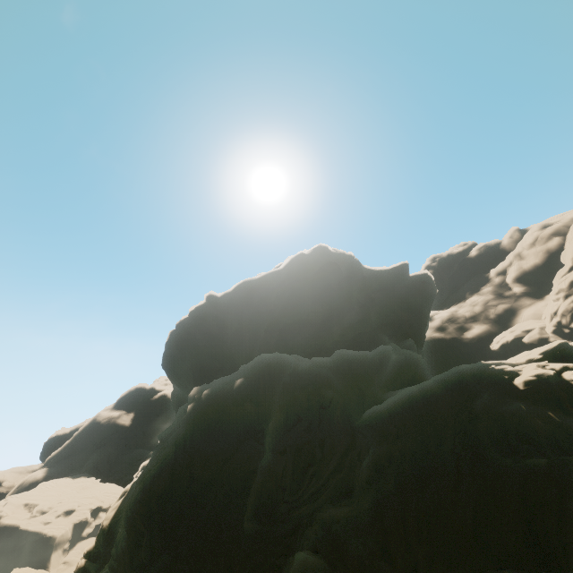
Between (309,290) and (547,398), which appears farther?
(309,290)

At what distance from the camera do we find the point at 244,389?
2145cm

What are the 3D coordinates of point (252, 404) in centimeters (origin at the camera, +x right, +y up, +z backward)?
(-250, -877, -2134)

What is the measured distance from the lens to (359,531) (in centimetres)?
1658

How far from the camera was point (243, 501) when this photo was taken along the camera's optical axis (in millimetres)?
19609

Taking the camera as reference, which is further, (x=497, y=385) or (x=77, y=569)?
(x=77, y=569)

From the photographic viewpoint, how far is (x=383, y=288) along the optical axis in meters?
49.0

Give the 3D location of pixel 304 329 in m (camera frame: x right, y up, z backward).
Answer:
(2.60, -6.14, -40.53)

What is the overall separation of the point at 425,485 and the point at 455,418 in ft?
14.2

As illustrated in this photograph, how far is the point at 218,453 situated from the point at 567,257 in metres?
76.4

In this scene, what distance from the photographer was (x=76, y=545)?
57406mm

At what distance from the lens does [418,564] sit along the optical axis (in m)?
14.2

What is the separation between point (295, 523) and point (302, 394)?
26.3ft

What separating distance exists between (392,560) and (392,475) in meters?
3.78

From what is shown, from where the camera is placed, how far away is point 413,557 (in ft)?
47.5

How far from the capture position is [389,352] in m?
28.4

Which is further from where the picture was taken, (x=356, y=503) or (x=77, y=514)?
(x=77, y=514)

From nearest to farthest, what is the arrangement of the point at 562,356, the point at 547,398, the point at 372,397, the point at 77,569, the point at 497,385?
the point at 547,398, the point at 497,385, the point at 562,356, the point at 372,397, the point at 77,569

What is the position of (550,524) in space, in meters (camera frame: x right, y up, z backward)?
(12.12, -10.93, -13.17)

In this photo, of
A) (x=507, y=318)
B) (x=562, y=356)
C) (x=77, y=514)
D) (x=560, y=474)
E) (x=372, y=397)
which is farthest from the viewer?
(x=507, y=318)

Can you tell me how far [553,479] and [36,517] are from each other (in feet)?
290

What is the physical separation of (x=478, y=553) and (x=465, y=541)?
618mm

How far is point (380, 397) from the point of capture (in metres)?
25.4
